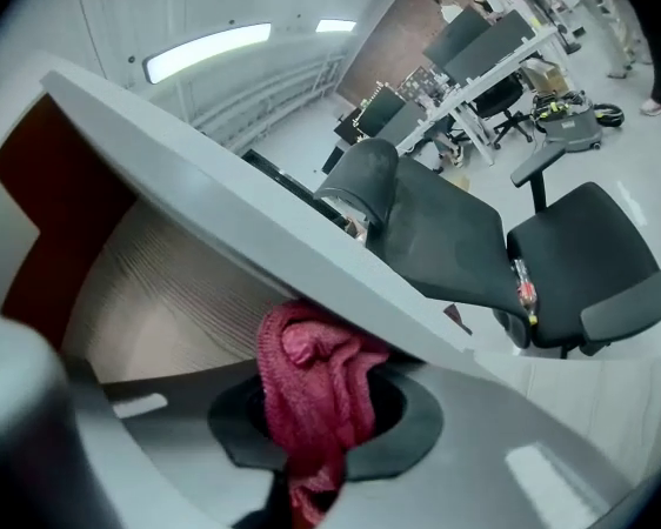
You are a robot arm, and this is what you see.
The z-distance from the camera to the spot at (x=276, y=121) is 120.0 inches.
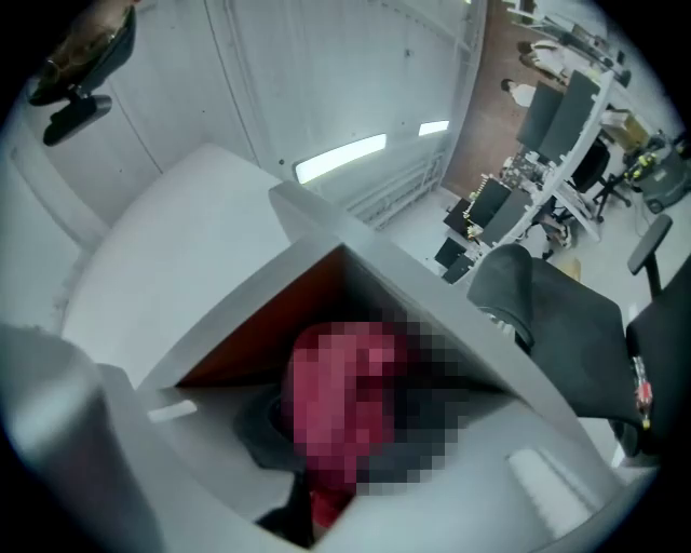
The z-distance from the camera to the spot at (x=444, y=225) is 144.1 inches.
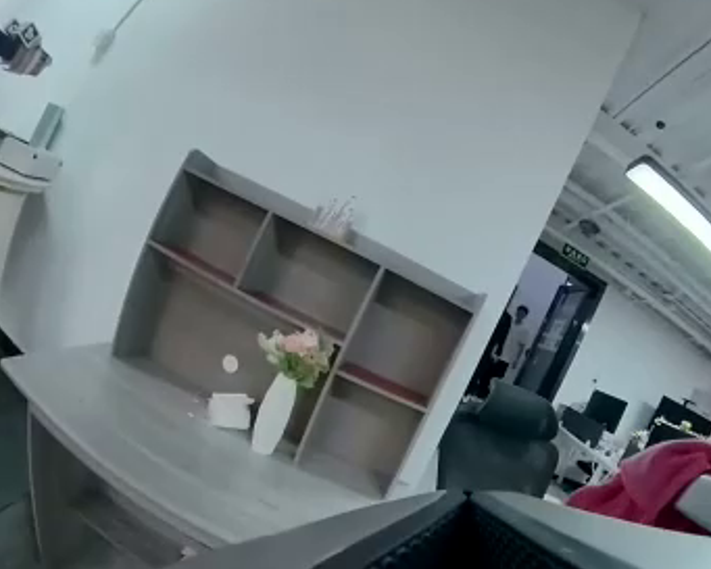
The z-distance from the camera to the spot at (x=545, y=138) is 34.0 inches.
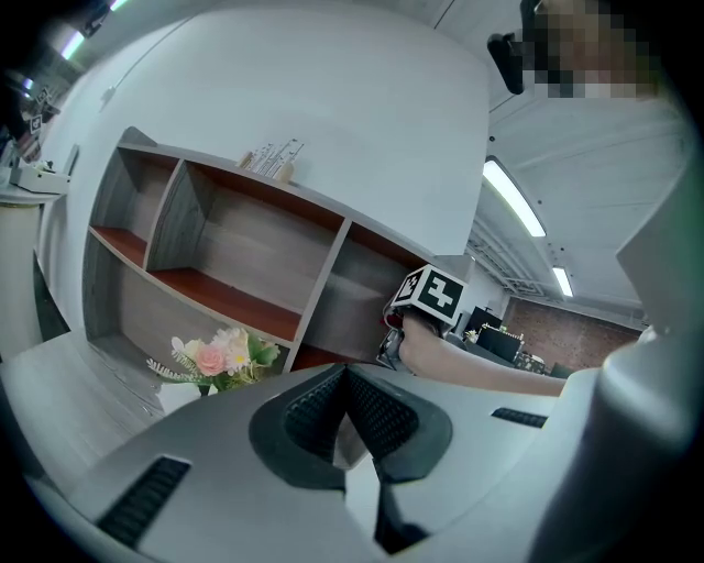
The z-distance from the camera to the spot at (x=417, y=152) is 14.6 inches.
